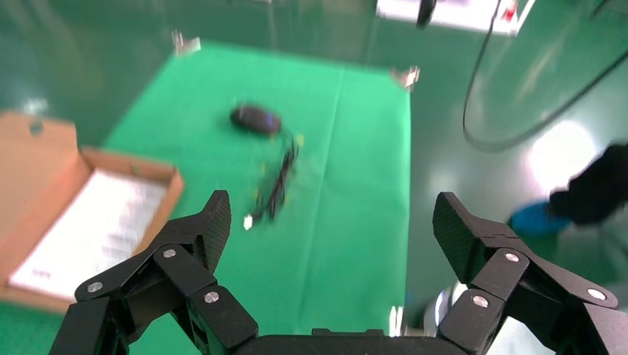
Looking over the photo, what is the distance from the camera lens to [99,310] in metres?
0.082

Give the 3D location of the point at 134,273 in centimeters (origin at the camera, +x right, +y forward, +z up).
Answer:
(-5.6, 9.9, -2.9)

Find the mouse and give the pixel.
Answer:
[255, 118]

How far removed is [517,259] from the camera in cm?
10.3

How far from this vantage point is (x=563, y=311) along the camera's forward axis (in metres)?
0.094

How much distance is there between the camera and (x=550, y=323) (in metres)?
0.098

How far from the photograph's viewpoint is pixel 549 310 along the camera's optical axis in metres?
0.097

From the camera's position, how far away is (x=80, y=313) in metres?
0.082

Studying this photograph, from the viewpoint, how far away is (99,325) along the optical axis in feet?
0.255

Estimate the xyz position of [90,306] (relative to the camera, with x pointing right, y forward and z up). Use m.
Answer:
(-0.059, 0.084, -0.033)

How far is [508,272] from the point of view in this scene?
0.097m
